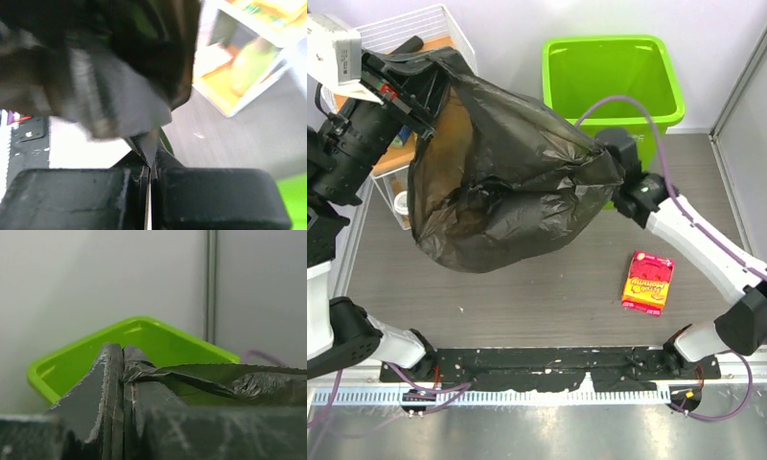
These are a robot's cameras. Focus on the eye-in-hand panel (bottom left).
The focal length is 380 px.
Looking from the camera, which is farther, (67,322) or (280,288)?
(280,288)

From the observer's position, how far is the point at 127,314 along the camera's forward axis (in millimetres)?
928

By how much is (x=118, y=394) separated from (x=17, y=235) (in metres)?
0.666

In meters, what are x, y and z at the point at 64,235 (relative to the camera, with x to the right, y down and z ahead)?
(-0.180, -0.223, 0.737)

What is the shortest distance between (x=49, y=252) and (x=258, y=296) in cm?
54.5

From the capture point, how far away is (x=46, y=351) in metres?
0.808

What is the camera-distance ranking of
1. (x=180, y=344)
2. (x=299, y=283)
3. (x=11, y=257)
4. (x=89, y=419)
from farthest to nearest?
(x=299, y=283) → (x=180, y=344) → (x=11, y=257) → (x=89, y=419)

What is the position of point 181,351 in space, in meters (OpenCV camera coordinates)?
(0.057, 0.011, 0.779)

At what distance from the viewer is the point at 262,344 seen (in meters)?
1.041

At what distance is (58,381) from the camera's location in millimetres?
724

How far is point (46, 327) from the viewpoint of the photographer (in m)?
0.787

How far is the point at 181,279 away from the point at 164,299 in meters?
0.076

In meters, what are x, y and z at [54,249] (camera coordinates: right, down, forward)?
(-0.200, -0.192, 0.734)

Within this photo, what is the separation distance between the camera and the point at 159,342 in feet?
2.672

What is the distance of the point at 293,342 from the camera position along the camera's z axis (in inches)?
37.97

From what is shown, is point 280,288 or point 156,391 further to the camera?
point 280,288

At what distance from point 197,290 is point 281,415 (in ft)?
3.446

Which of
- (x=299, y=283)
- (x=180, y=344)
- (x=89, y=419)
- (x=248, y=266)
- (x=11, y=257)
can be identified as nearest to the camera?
(x=89, y=419)

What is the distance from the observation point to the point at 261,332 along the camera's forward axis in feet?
3.359

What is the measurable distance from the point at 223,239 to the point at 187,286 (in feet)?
0.519

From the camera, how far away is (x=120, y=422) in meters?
0.084

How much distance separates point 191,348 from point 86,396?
2.209ft

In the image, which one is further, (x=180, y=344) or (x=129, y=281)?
(x=129, y=281)
